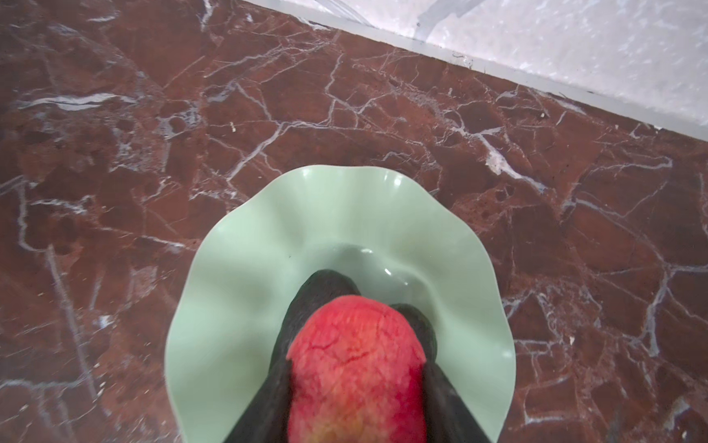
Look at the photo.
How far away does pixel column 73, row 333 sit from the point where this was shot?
0.239 metres
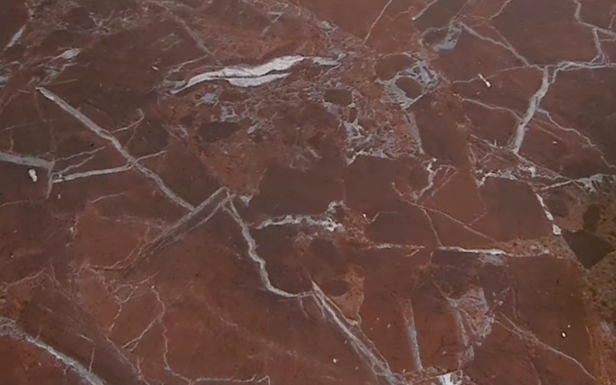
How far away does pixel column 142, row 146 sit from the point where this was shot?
0.361 metres
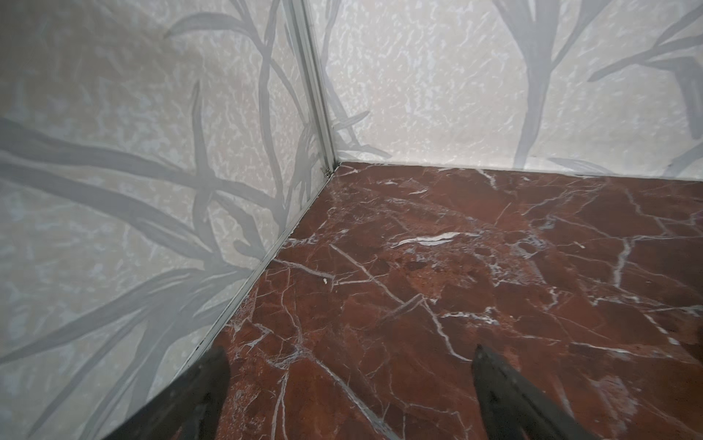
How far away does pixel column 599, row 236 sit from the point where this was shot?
0.313 metres
